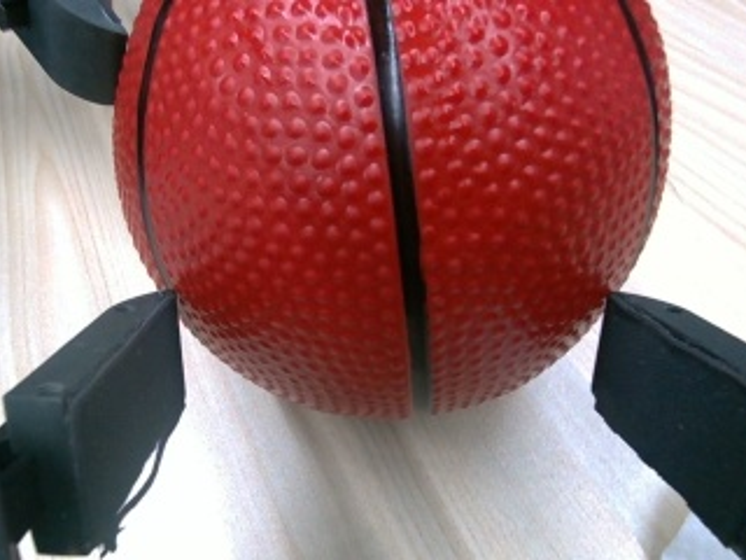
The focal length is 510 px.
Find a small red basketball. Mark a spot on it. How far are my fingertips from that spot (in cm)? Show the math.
Where the fingertips would meet: pixel (382, 309), depth ≈ 11.2 cm
Small red basketball: pixel (392, 157), depth ≈ 6.7 cm
Forward = object depth - fingertip depth = 6.7 - 11.2 = -4.5 cm
Right of the fingertips ≈ -0.2 cm
Down from the fingertips ≈ -2.3 cm
Distance = sqrt(forward^2 + right^2 + down^2) = sqrt((-4.5)^2 + (-0.2)^2 + (-2.3)^2) = 5.1 cm
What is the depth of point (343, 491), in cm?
14.4
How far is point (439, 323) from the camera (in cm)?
8.0
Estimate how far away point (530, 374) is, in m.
0.10
